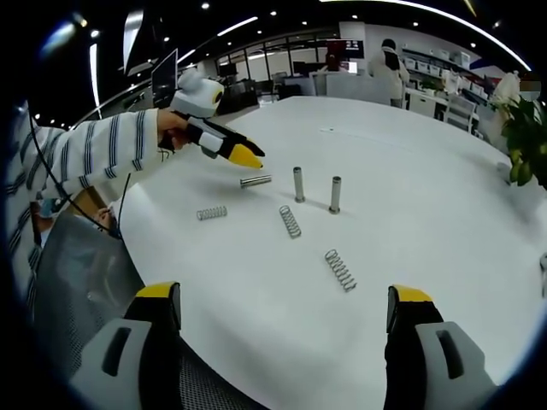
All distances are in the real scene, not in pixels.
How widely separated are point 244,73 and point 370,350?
6.328m

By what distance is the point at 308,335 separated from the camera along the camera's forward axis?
14.7 cm

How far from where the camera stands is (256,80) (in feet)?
14.957

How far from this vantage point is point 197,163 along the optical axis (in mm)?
464

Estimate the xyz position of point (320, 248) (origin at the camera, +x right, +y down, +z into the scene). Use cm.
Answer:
(5.1, 5.1, 22.1)

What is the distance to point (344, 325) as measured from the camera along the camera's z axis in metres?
0.148

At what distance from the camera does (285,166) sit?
14.81 inches

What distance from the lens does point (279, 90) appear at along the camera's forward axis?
4129mm

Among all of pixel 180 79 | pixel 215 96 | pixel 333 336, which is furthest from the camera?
pixel 215 96

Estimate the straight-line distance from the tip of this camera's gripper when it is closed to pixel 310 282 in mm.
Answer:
75

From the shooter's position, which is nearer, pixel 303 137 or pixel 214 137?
pixel 214 137

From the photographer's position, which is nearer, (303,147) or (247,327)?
(247,327)

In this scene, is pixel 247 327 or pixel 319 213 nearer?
pixel 247 327

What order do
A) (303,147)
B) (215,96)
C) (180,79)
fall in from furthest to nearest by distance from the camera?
(303,147)
(215,96)
(180,79)

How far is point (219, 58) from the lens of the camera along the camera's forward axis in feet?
13.672

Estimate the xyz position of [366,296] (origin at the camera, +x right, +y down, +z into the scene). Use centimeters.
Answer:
(9.3, 9.6, 16.5)

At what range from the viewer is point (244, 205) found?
0.302 m

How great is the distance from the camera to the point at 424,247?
0.189 metres

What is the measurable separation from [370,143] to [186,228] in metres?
0.474

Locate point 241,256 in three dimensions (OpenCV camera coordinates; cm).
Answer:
(-5.1, 6.3, 22.9)

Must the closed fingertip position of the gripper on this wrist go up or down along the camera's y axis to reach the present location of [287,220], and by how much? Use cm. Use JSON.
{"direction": "up", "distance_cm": 4.4}

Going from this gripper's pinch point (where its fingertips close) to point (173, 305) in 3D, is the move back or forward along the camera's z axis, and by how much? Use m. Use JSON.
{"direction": "back", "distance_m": 0.067}

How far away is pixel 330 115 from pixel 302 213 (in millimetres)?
545

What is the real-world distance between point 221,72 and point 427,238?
5.640 meters

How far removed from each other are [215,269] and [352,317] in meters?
0.175

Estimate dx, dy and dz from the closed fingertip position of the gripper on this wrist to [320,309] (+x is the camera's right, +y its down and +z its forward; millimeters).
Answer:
(38, 44, 40)

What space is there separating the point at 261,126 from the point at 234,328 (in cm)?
61.9
